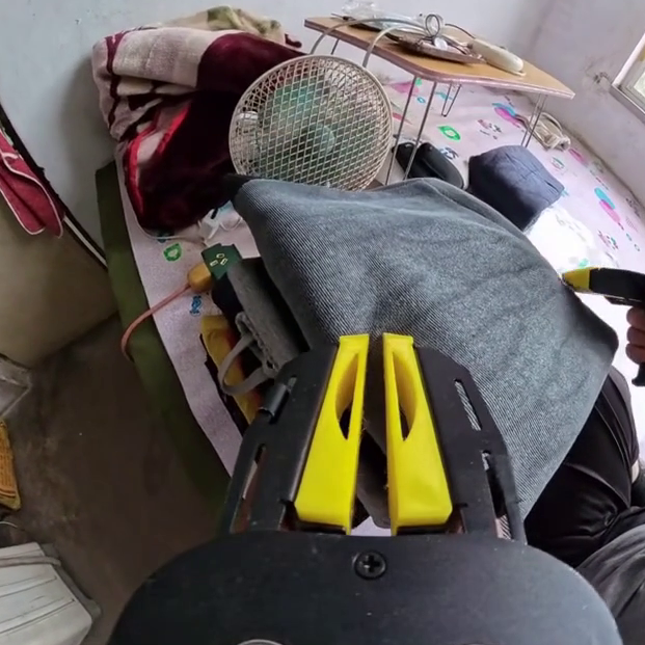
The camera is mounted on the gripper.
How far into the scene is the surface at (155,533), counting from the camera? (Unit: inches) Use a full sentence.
Measured from the camera, the surface at (155,533) is 36 in away.
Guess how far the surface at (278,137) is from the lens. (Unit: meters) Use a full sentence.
Looking through the camera, the surface at (278,137) is about 0.40 m away.
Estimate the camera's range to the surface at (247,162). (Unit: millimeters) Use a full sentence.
The surface at (247,162) appears at a camera distance of 416 mm.
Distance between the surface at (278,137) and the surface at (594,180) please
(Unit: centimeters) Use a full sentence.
The estimated distance from the surface at (594,180) to the surface at (278,137) is 169 cm.
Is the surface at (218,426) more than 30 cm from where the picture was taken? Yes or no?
Yes
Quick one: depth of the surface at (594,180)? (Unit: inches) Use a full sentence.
The camera is separated from the surface at (594,180) by 40 in.
